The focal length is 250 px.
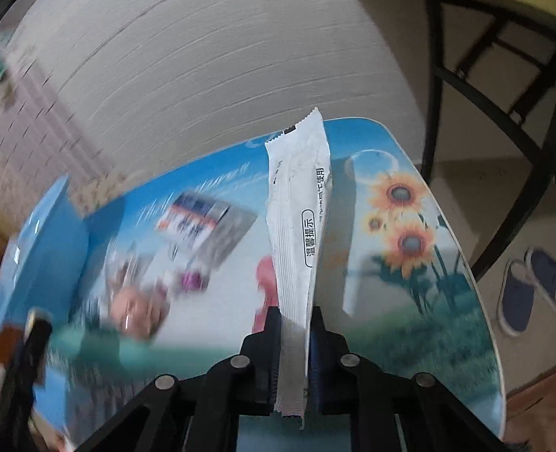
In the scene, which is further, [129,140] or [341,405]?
[129,140]

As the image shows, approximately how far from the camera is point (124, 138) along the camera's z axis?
2.273ft

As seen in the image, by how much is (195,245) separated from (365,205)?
131mm

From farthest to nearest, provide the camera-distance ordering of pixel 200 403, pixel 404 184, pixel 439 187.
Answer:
pixel 439 187 → pixel 404 184 → pixel 200 403

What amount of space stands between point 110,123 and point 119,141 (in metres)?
0.080

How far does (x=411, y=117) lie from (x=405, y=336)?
0.765 meters

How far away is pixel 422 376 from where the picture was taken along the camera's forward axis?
5.5 cm

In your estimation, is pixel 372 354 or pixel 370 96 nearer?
pixel 372 354

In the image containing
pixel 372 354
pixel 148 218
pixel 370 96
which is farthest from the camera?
pixel 370 96

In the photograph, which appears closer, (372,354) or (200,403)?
(200,403)

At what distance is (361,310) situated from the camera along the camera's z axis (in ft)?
0.436

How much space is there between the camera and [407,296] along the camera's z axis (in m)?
0.128

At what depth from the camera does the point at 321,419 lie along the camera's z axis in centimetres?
10.0

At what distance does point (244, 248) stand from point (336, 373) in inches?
5.29

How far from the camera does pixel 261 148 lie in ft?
0.904

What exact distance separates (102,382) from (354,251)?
246mm

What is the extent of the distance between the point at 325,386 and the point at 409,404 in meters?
0.027

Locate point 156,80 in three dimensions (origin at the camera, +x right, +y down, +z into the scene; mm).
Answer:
(-352, -423, 556)

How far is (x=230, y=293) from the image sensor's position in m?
0.168

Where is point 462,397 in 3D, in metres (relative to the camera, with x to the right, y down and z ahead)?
(0.098, 0.089, 0.079)

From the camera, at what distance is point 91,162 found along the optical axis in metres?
0.745

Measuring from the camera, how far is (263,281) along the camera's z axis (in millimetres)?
166

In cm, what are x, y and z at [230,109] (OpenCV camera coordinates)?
(-14.3, -34.3, 66.1)
